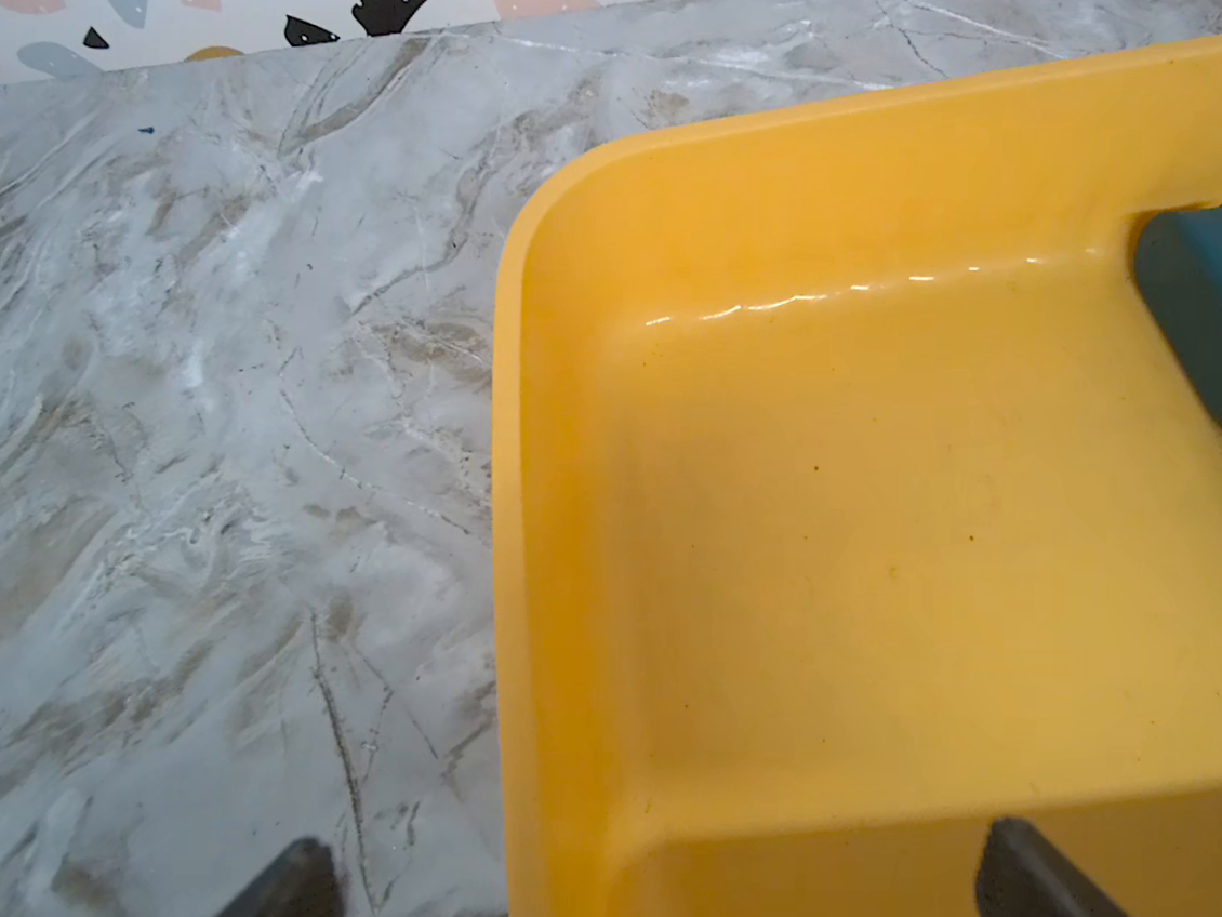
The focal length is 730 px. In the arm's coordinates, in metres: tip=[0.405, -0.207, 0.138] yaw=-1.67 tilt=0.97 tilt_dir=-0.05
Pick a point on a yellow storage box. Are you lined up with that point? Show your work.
Yellow storage box: pixel (517, 456)
Where the gripper would land, going straight down: (674, 878)
Offset right in the picture ≈ -0.035 m
Offset up in the picture ≈ 0.086 m
Picture right, in the arm's axes = (cos(yaw), sin(yaw)) = (cos(-1.67), sin(-1.67)) = (-0.099, -0.995)
Picture up, in the arm's axes = (-sin(yaw), cos(yaw)) = (0.995, -0.099)
Move = offset right * picture right + offset up * picture up = -0.035 * (-0.099, -0.995) + 0.086 * (0.995, -0.099) = (0.089, 0.026) m
New position = tip + move = (0.405, -0.207) + (0.089, 0.026) = (0.494, -0.181) m
Distance to move = sqrt(0.089^2 + 0.026^2) = 0.093 m
Lined up (within 0.02 m)? 0.093 >= 0.02, so no
